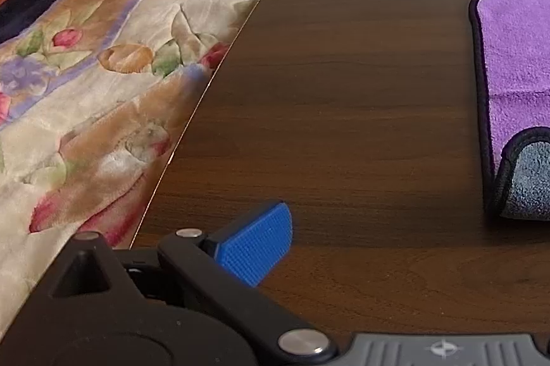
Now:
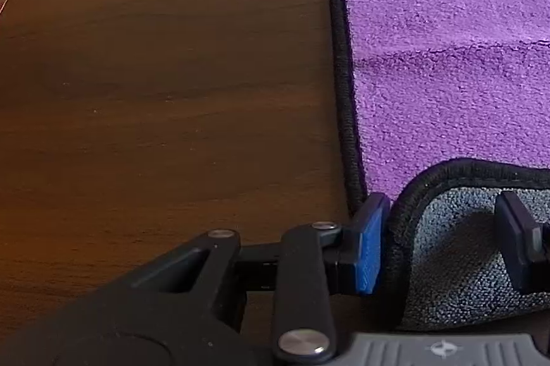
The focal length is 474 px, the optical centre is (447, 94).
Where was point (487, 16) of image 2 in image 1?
out of view
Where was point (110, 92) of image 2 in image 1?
[330, 103]
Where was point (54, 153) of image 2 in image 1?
[289, 132]
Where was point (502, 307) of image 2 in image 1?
out of view
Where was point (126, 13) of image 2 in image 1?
[336, 61]
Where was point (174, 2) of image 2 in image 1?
[370, 57]
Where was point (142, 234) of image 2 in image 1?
[353, 175]
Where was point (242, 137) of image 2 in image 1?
[420, 131]
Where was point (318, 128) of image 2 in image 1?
[466, 129]
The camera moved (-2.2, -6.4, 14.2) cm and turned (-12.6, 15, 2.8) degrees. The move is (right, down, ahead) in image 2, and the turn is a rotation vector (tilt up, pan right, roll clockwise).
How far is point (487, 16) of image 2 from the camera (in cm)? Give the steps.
In image 1: out of view, so can't triangulate
Depth by eye ≈ 25.2 cm
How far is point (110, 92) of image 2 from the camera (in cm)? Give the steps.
In image 1: (330, 103)
Lens distortion: too large to triangulate
Depth by eye ≈ 19.3 cm
